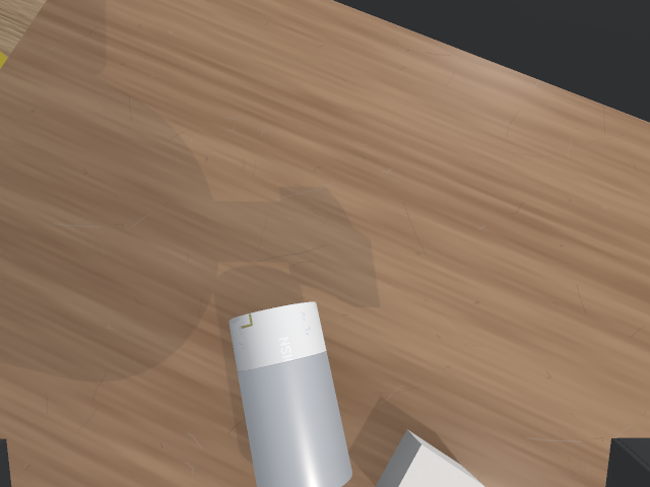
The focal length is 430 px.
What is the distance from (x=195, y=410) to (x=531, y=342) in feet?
0.45

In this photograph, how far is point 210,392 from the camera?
172 millimetres

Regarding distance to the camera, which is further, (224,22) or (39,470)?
(224,22)

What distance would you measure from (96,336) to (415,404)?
13.1cm

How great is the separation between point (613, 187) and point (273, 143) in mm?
152

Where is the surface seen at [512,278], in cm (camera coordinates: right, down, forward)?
(7.9, 1.5, 18.3)

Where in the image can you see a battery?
[289, 398]

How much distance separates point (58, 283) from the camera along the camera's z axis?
0.18m

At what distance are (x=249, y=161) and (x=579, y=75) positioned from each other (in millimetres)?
624

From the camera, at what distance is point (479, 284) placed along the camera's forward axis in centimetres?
18.3

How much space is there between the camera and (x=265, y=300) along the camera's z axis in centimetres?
18.0

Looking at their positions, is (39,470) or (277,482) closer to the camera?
(277,482)

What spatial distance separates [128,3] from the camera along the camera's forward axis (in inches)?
8.21

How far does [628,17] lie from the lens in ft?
1.70

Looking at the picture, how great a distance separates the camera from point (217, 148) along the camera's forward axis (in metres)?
0.19

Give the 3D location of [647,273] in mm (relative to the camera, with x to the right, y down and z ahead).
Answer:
(137, 13, 185)

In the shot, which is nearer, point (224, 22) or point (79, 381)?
point (79, 381)

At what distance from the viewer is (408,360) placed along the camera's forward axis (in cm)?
17.6
